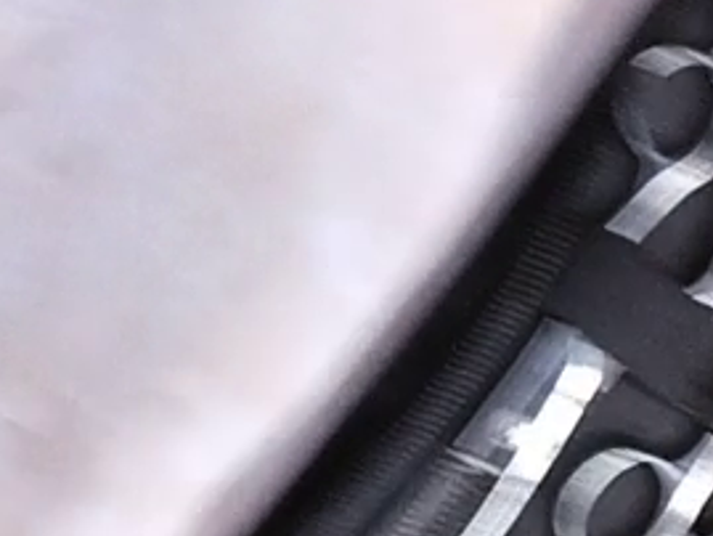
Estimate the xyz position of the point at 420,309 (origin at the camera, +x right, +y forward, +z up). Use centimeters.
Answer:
(1.2, 18.0, -0.8)

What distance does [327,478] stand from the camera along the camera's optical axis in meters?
0.175

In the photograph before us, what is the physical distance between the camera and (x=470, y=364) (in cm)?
17.1

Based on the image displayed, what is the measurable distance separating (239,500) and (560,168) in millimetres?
88

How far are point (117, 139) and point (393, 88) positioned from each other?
0.054m

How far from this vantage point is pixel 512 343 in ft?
0.558

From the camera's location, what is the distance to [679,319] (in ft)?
0.557

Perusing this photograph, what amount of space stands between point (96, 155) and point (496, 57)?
0.265ft

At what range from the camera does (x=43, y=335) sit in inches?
6.90

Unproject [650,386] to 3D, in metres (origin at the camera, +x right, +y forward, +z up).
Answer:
(0.056, 0.173, -0.023)

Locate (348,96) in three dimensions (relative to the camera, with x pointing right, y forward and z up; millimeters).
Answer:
(-2, 179, 33)

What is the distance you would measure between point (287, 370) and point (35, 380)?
0.049 metres

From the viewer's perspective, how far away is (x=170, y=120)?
176mm

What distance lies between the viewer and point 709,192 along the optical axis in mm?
173

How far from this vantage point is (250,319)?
17.8cm

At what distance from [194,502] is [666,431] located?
0.092 metres

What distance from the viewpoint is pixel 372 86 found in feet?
0.588

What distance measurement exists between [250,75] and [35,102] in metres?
0.043
